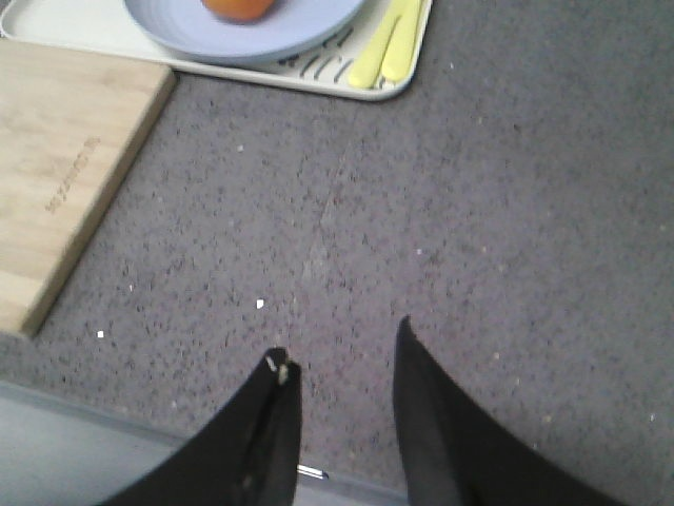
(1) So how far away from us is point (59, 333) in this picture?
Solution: 33.8 cm.
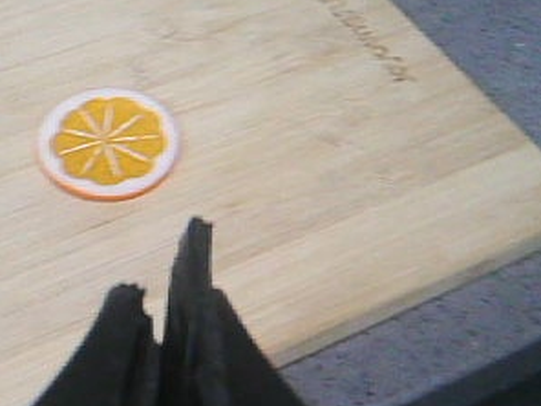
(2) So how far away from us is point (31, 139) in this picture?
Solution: 35.3 cm.
